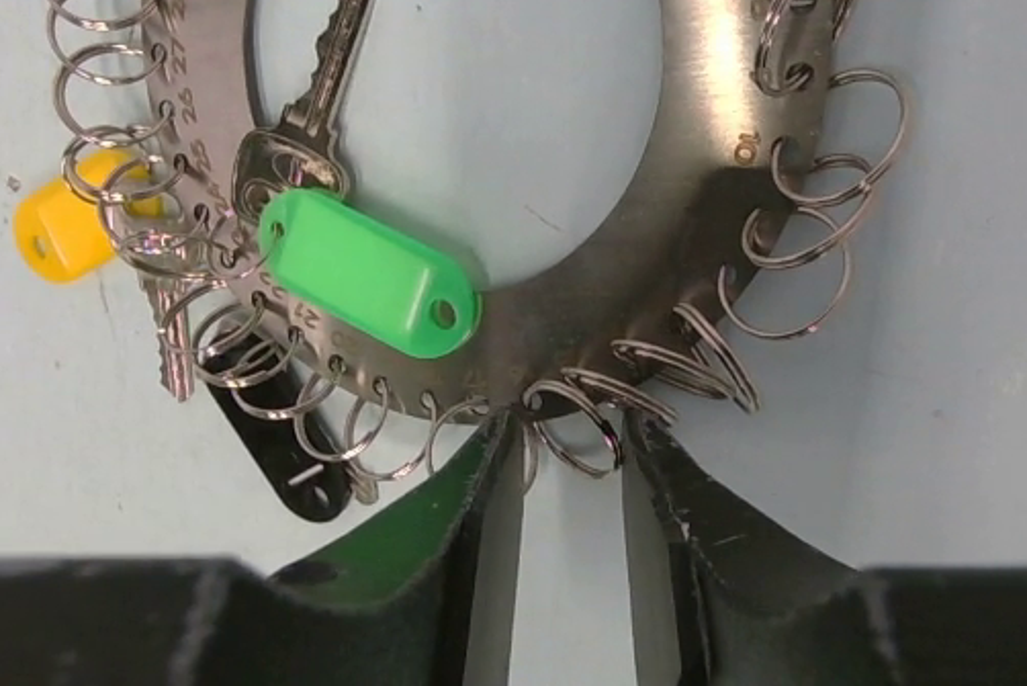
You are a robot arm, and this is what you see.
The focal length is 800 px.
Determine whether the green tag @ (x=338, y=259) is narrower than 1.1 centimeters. No.
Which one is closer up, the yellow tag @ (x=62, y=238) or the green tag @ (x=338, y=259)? The green tag is in front.
